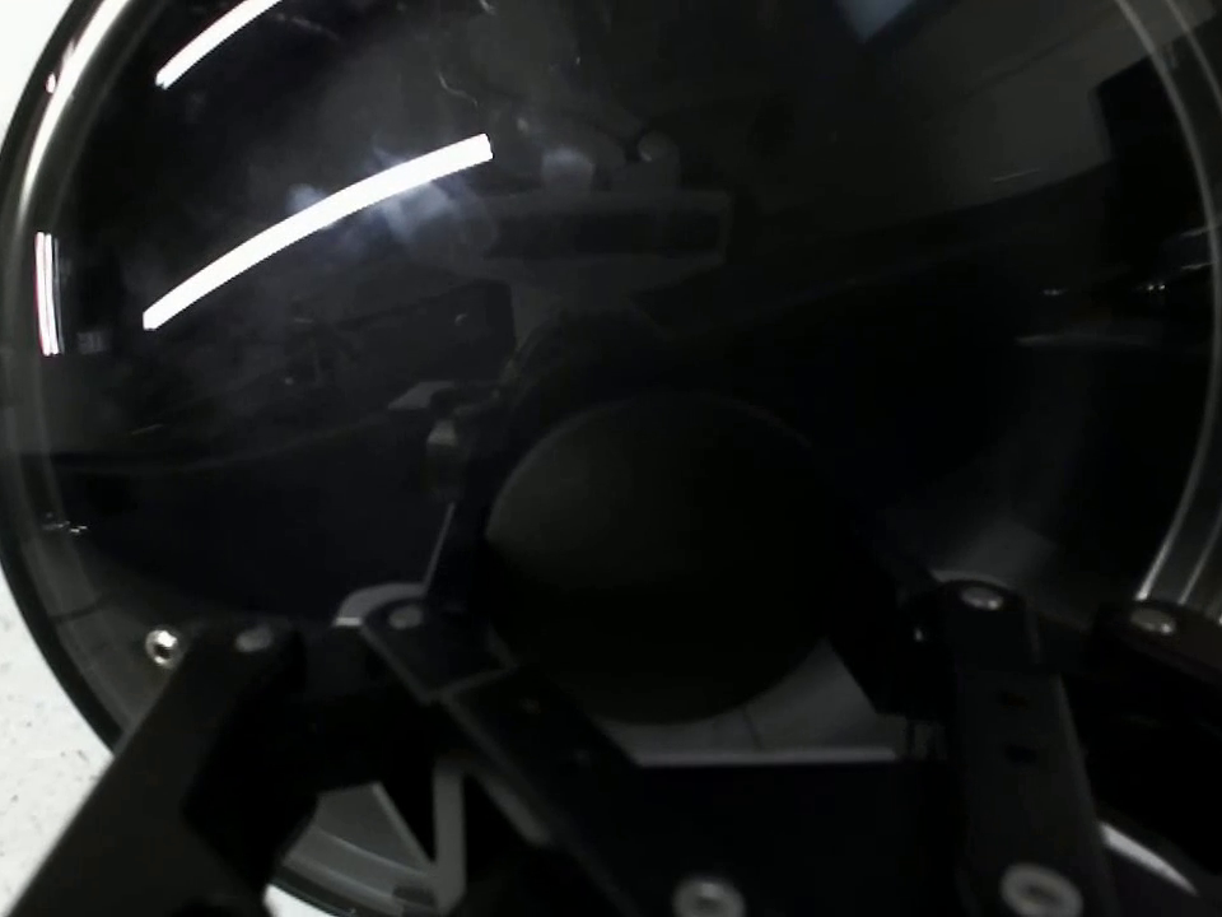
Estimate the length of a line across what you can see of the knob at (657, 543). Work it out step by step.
Physical size ≈ 5.1 cm
Endpoints: (639, 399), (679, 718)
Size in the image = √((679 − 639)² + (718 − 399)²) = 321 px
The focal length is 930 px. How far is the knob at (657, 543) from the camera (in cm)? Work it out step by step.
Distance = focal length × physical size ÷ size in the image = 930 × 5.1 ÷ 321 = 14.8 cm
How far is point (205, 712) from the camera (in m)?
0.102
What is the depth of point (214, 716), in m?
0.101
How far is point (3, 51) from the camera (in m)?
0.235
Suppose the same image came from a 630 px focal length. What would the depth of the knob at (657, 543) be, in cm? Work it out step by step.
Distance = focal length × physical size ÷ size in the image = 630 × 5.1 ÷ 321 = 10.0 cm
